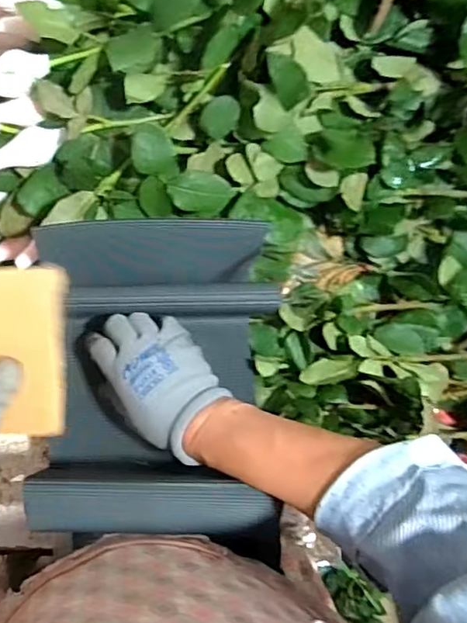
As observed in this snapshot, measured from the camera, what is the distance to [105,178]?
0.524 meters

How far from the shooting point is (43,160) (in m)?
0.518

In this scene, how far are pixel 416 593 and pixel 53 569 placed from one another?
0.273 meters

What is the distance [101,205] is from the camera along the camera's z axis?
21.23 inches

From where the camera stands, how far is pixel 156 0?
50.5 centimetres

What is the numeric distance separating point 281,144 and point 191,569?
384 mm

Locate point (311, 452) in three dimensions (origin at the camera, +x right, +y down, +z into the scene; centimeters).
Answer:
(4.9, 10.4, 41.4)

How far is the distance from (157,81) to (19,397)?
301mm

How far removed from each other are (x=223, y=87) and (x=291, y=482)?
14.00 inches

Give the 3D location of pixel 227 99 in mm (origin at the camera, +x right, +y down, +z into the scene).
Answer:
(-14, -185, 518)

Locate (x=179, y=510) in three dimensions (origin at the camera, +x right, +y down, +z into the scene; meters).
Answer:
(-0.050, 0.170, 0.457)

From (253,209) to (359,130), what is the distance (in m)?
0.114

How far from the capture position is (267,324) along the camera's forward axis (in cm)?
59.9

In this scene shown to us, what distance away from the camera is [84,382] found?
0.537 m

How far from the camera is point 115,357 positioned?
48.5cm

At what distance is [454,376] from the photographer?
2.047 ft

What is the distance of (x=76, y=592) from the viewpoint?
1.203ft
